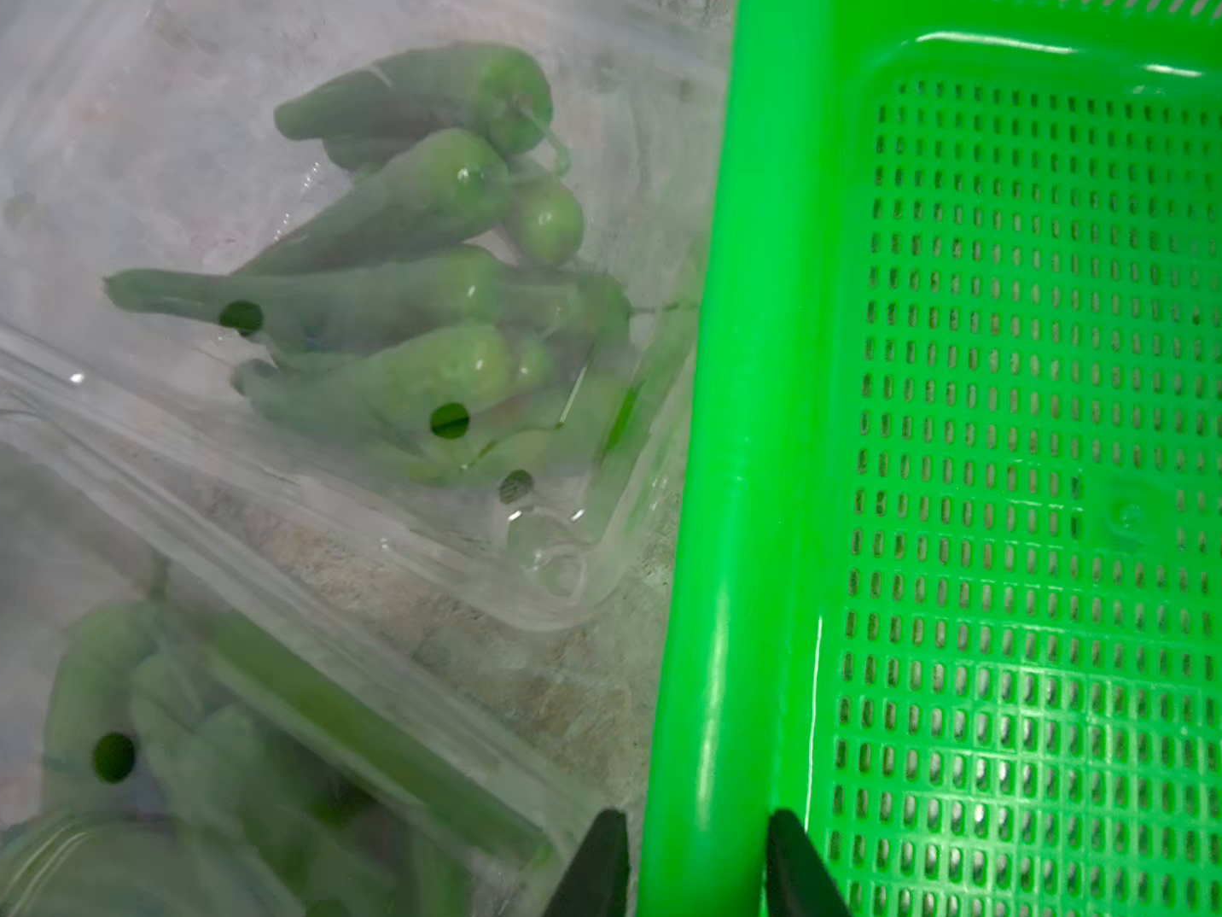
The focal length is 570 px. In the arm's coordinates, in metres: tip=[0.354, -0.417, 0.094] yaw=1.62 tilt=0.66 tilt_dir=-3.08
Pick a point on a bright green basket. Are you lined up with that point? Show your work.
Bright green basket: pixel (1134, 516)
Going straight down, the gripper lands at: (697, 831)
Offset right in the picture ≈ 0.134 m
Offset up in the picture ≈ 0.062 m
Picture right, in the arm's axes = (cos(yaw), sin(yaw)) = (cos(1.62), sin(1.62)) = (-0.049, 0.999)
Picture up, in the arm's axes = (-sin(yaw), cos(yaw)) = (-0.999, -0.049)
Move = offset right × picture right + offset up × picture up = 0.134 × (-0.049, 0.999) + 0.062 × (-0.999, -0.049) = (-0.069, 0.131) m
Target = tip + move = (0.354, -0.417) + (-0.069, 0.131) = (0.285, -0.286) m
Distance to move = √((-0.069)² + 0.131²) = 0.148 m
Lined up (within 0.02 m)? 0.148 ≥ 0.02, so no
